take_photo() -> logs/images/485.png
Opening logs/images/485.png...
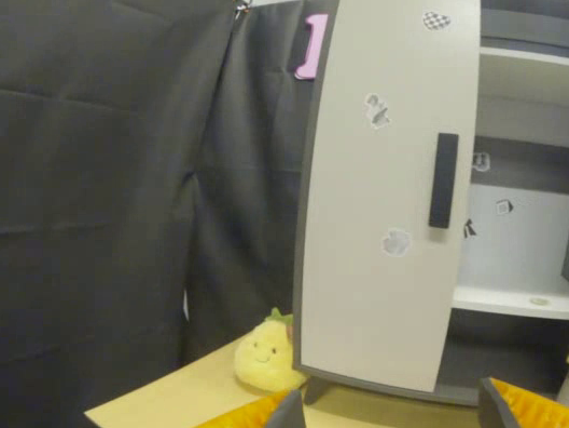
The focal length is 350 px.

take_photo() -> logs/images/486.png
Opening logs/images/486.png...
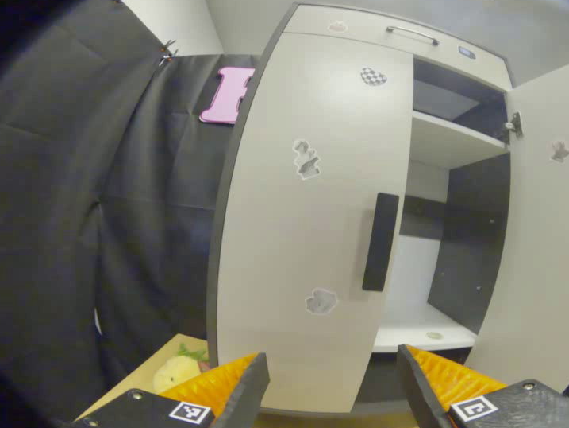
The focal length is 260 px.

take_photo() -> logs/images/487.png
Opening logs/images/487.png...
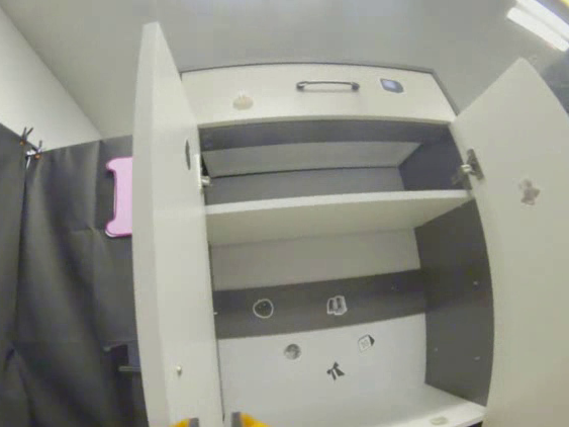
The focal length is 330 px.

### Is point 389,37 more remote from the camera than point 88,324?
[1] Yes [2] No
1

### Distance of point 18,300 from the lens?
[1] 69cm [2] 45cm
1

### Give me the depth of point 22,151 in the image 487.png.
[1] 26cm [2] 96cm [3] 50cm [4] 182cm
2

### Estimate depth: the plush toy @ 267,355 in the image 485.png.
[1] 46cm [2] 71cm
2

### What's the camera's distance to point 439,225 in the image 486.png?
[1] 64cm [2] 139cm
1

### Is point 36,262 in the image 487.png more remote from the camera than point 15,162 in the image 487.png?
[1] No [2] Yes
1

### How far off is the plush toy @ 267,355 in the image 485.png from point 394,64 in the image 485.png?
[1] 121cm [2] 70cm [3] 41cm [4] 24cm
2

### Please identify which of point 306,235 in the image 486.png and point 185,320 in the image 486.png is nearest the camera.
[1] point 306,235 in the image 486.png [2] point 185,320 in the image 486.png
1

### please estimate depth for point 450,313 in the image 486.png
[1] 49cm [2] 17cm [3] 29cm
1

